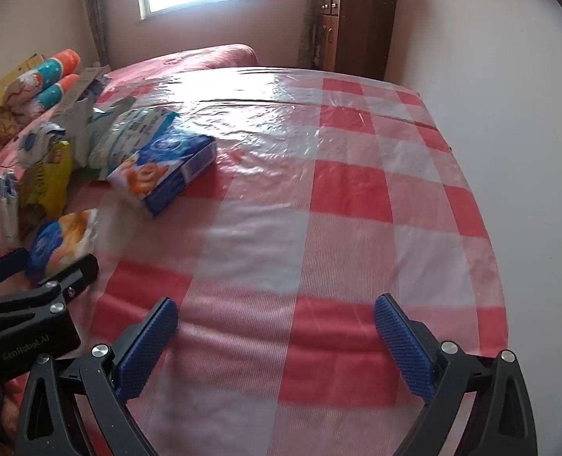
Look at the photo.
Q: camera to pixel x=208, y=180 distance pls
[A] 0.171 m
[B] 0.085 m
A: [A] 0.171 m
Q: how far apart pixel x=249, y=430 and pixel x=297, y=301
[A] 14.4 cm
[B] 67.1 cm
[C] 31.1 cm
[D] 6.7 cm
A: [D] 6.7 cm
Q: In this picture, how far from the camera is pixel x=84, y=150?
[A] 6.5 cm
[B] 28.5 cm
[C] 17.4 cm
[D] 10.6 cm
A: [C] 17.4 cm
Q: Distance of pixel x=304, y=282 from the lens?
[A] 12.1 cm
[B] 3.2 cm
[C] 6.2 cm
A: [A] 12.1 cm
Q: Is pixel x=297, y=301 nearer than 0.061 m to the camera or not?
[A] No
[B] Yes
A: [A] No
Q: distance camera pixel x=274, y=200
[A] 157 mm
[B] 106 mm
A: [A] 157 mm
